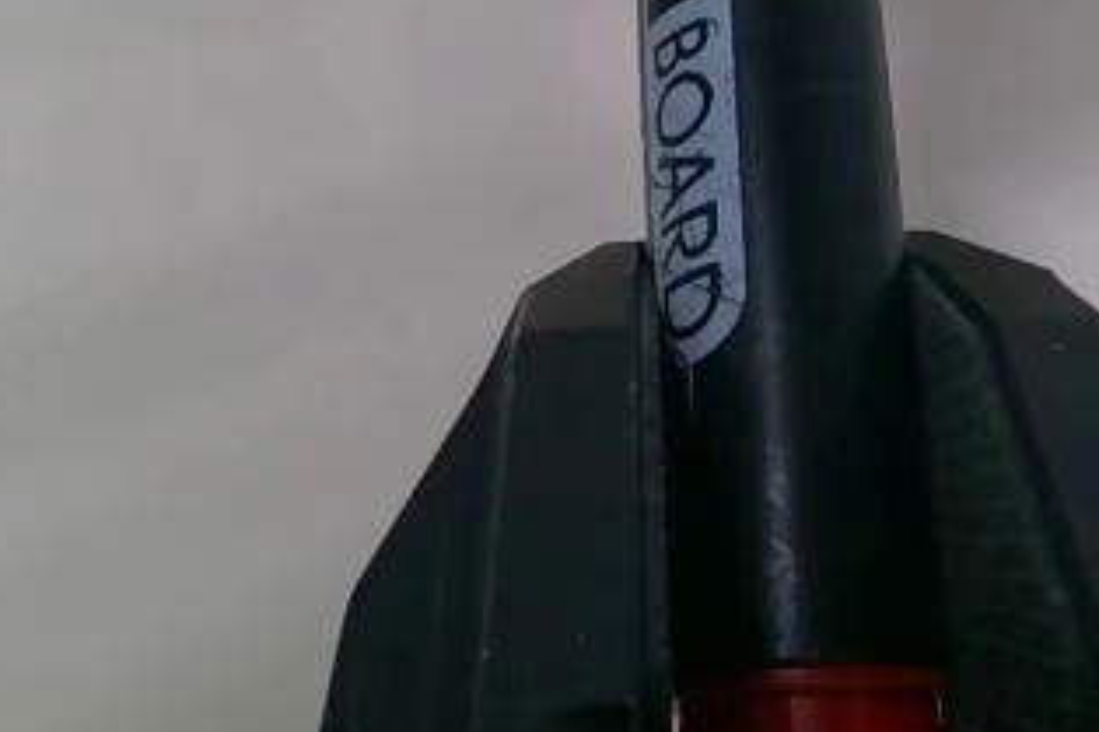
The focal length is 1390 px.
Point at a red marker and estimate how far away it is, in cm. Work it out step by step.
Pixel: (750, 40)
Edge pixels: (641, 98), (886, 83)
Apparent span = √((886 − 641)² + (98 − 83)²) = 245 px
Actual span ≈ 1.7 cm
Distance from the camera = focal length × actual span / apparent span = 1390 × 1.7 / 245 = 9.6 cm
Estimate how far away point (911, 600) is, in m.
0.08
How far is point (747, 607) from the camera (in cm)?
7.8
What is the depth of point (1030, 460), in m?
0.07
